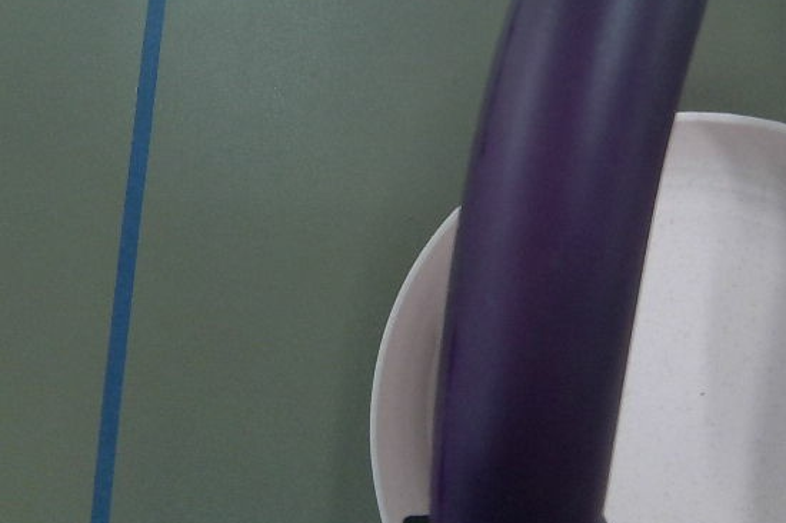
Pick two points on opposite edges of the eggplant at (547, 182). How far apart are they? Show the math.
True size ≈ 2.5 cm
Endpoints: (469, 166), (654, 204)
Size in the image = √((654 − 469)² + (204 − 166)²) = 189 px
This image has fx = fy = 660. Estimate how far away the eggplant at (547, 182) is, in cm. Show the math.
Distance = focal length × true size ÷ size in the image = 660 × 2.5 ÷ 189 = 8.7 cm
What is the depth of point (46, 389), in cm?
31.4
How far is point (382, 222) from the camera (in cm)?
27.2
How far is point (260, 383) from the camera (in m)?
0.281
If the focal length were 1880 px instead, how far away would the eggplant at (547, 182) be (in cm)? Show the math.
Distance = focal length × true size ÷ size in the image = 1880 × 2.5 ÷ 189 = 24.9 cm
